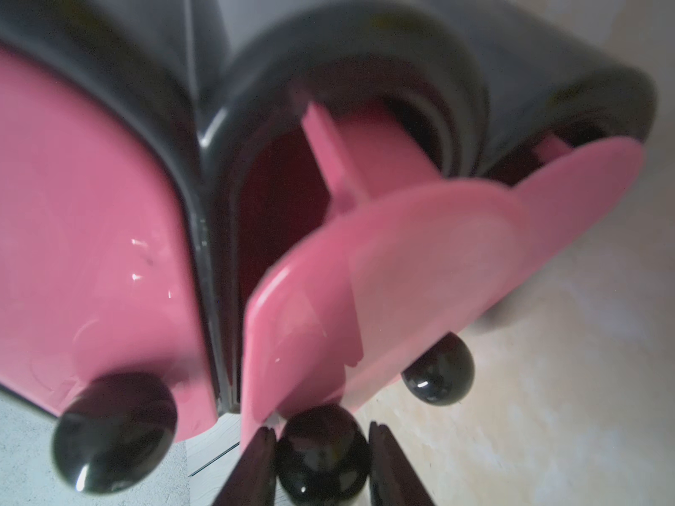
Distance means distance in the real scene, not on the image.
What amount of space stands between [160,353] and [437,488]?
0.607 feet

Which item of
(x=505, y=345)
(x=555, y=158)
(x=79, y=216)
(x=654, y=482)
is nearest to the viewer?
(x=79, y=216)

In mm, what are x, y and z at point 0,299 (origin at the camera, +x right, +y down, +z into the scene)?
(-63, 8, 49)

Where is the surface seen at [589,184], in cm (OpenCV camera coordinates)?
(6.2, -1.6, 7.4)

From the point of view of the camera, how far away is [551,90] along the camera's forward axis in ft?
0.215

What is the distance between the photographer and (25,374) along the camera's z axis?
0.066 metres

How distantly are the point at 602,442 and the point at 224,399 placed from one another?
14.2 cm

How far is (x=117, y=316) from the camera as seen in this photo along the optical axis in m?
0.061

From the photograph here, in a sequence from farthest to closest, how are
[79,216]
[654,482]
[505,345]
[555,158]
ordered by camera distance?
[505,345] → [654,482] → [555,158] → [79,216]

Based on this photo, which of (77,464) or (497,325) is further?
(497,325)

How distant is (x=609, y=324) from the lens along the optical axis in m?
0.095

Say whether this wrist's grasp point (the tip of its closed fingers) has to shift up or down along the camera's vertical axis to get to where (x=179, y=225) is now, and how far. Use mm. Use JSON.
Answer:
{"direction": "up", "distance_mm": 60}

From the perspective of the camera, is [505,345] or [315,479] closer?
[315,479]

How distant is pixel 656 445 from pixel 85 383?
169 mm

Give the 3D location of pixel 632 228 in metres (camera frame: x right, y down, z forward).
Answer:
(0.087, -0.007, 0.089)

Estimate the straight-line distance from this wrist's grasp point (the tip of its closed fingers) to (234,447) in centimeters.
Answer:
71.2

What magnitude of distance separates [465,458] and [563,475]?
52 millimetres

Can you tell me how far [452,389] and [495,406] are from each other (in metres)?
0.037

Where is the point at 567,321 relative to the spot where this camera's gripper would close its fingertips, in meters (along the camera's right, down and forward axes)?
(0.087, -0.032, 0.014)

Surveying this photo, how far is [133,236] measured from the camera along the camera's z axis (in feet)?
0.160

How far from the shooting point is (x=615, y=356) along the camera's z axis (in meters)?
0.094

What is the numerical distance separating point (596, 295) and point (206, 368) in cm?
13.2

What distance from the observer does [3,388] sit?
68mm

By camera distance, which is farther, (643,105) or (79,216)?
(643,105)

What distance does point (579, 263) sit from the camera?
4.02 inches

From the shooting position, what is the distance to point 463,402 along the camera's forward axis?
0.496 feet

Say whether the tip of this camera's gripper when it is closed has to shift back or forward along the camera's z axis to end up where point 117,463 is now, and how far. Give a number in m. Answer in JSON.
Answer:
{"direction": "back", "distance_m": 0.023}
